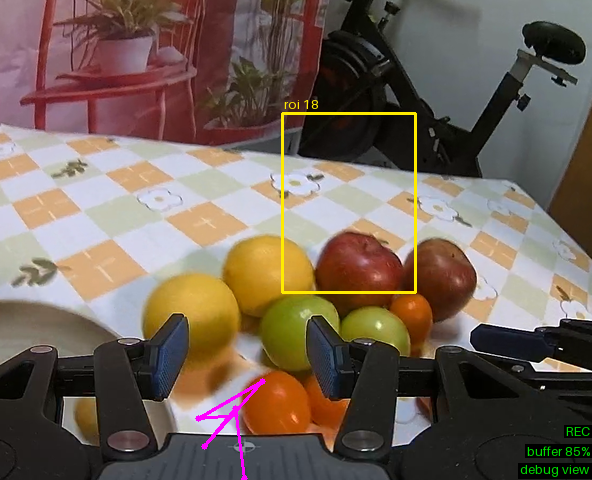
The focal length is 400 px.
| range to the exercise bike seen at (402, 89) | 124 cm |
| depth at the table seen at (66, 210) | 33 cm |
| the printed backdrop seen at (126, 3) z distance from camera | 69 cm |
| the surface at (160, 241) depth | 32 cm |
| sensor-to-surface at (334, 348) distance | 11 cm |
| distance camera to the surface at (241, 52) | 102 cm |
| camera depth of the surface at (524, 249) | 44 cm |
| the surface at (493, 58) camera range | 121 cm |
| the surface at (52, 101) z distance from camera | 69 cm |
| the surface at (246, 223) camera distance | 37 cm |
